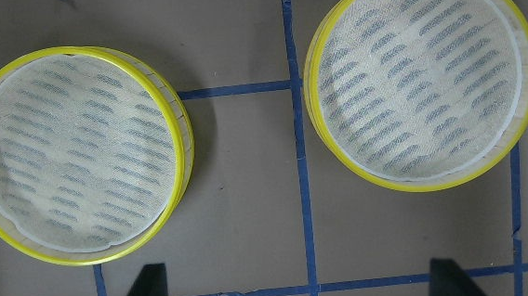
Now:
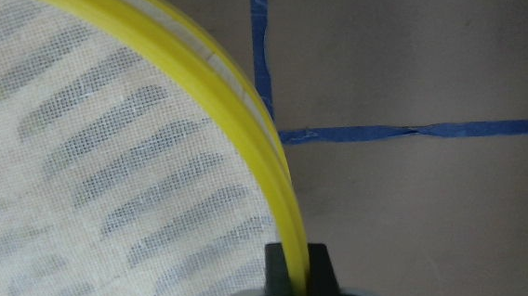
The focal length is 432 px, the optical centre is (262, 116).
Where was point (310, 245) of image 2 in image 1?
on the gripper
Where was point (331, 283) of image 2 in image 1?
on the gripper
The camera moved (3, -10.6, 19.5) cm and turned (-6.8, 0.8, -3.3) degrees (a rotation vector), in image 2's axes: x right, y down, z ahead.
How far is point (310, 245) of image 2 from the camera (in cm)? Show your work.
Same point in image 1: it moves with the camera, so can't triangulate
Depth by eye ≈ 15.8 cm
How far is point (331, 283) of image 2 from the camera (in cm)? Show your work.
Same point in image 1: it moves with the camera, so can't triangulate
Depth by eye ≈ 12.9 cm
